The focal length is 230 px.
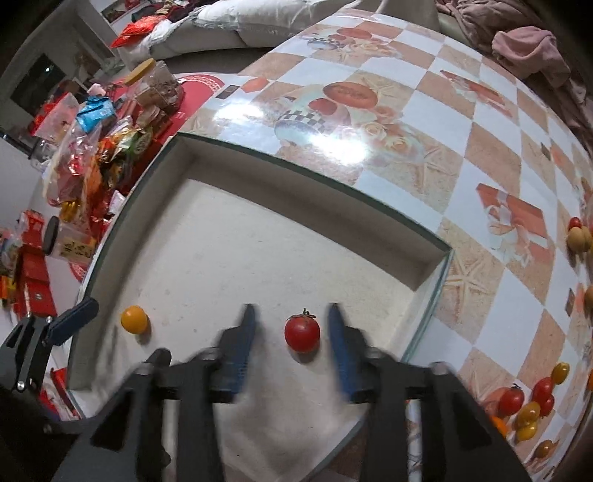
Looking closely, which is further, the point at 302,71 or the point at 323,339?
the point at 302,71

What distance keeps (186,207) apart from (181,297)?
7.2cm

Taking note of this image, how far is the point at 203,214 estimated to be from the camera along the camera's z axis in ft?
0.534

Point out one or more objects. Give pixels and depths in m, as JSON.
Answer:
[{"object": "red tomato", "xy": [302, 332], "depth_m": 0.114}, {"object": "box floor", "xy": [259, 259], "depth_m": 0.145}, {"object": "yellow tomato", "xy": [133, 319], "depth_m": 0.129}]

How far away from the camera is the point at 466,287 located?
0.384 feet

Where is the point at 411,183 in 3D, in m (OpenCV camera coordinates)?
(0.086, -0.049, 0.141)

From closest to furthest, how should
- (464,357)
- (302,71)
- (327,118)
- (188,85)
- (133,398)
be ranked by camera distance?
(133,398)
(464,357)
(327,118)
(302,71)
(188,85)

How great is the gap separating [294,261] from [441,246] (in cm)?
8.6

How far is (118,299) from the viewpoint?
6.34 inches

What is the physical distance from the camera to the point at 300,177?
0.413ft

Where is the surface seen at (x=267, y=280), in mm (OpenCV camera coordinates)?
(-15, 17, 141)

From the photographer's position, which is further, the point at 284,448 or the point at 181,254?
the point at 181,254

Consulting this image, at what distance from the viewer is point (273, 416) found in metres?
0.118

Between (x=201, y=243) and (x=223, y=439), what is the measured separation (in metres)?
0.146

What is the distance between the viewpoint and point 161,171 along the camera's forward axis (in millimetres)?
158

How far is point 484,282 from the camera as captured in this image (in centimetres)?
11.4

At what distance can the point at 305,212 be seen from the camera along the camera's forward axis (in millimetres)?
148

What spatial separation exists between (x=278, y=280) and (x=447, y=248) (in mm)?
99
